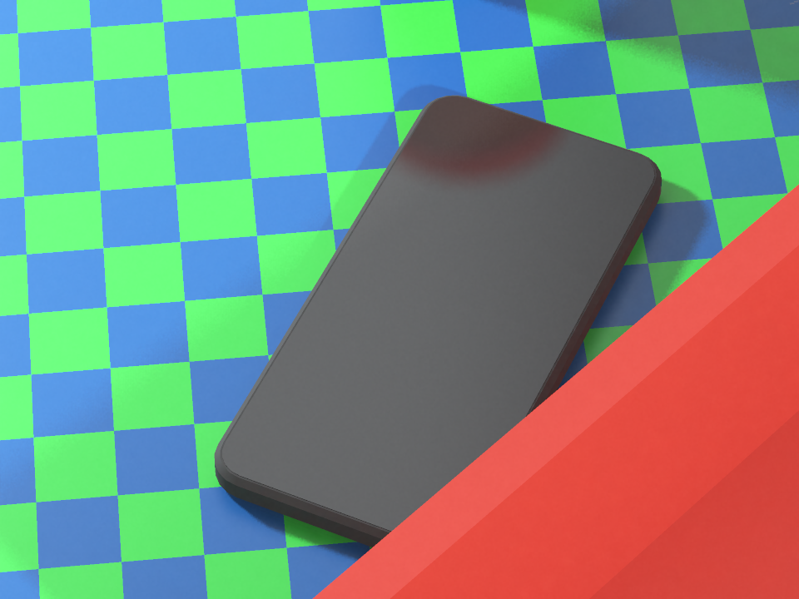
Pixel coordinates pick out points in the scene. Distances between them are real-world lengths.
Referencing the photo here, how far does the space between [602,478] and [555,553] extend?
21 mm

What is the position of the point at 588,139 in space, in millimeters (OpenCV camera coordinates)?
(50, -43, 909)

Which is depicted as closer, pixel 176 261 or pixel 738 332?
pixel 738 332

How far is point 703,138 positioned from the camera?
92.0 centimetres

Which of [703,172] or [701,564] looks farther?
[703,172]

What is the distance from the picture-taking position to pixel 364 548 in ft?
2.74

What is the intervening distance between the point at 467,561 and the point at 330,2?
0.808 ft

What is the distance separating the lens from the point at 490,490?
0.75 m

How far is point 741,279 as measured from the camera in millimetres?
791

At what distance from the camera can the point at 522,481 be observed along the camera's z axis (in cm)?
75.4

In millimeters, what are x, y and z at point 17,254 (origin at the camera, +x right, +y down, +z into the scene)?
(-100, -12, 896)

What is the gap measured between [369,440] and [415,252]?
6.2cm

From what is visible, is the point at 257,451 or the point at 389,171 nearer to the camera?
the point at 257,451

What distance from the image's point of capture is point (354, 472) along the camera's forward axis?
0.84 m

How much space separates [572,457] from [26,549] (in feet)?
0.49

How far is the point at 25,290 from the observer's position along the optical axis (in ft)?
2.91

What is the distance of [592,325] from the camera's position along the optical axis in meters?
0.88
